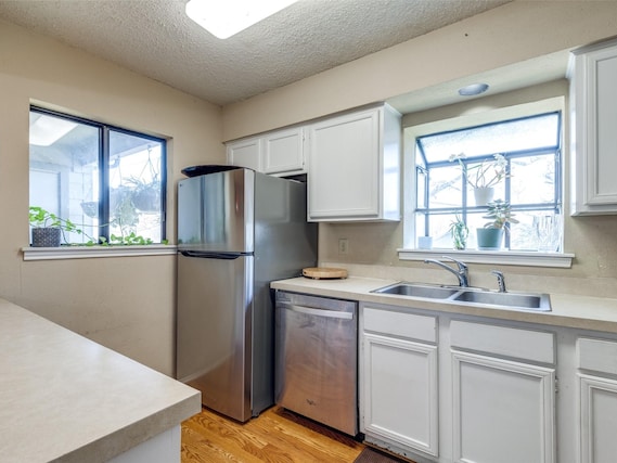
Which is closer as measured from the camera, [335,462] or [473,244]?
[335,462]

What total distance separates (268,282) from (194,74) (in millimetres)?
1652

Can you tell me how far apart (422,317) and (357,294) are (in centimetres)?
36

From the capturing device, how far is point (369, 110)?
219 centimetres

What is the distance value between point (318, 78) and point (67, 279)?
2.19 m

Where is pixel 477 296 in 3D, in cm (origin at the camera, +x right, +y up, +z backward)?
(102, -39, -195)

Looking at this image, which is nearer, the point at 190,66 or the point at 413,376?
the point at 413,376

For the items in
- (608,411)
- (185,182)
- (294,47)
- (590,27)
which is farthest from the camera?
(185,182)

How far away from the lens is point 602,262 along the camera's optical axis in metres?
1.73

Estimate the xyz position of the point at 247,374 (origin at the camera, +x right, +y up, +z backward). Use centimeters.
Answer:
(-40, -93, -208)

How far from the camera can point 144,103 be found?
242 centimetres

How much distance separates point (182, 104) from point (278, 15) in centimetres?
127

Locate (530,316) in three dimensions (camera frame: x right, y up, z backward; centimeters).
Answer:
(95, -36, -138)

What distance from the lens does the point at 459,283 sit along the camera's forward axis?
6.77 feet

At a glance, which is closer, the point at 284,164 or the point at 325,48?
the point at 325,48

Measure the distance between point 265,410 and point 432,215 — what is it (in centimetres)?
186

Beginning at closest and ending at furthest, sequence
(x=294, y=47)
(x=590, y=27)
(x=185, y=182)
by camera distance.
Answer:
(x=590, y=27) < (x=294, y=47) < (x=185, y=182)

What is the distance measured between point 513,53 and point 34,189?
288cm

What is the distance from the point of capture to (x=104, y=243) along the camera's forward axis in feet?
7.25

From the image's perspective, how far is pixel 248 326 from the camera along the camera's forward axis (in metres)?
2.08

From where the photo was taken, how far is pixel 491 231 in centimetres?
208

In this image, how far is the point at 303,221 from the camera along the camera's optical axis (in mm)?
2531

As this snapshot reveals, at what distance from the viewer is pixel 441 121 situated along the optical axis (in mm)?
2318
